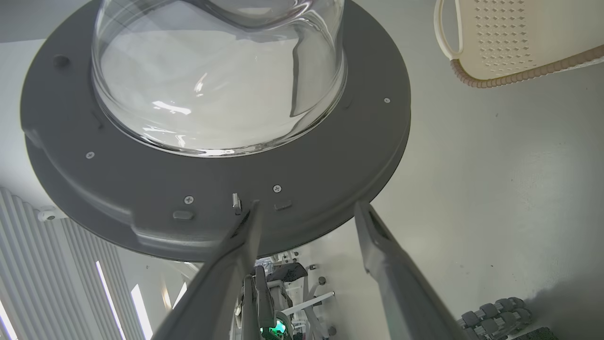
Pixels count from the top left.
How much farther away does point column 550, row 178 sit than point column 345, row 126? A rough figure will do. Seen from the camera, point column 550, row 178 lies further off than point column 345, row 126 by about 14 cm.
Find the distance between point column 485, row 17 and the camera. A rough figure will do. In camera coordinates, point column 485, row 17 has a depth of 31 cm.
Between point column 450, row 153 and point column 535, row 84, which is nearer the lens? Of point column 535, row 84 and point column 450, row 153, nearest the camera position is point column 535, row 84.
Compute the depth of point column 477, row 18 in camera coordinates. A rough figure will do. Point column 477, row 18 sits 31 cm from the camera.
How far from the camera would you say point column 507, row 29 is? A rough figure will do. The distance from the camera to point column 507, row 29 comes out to 31 cm.
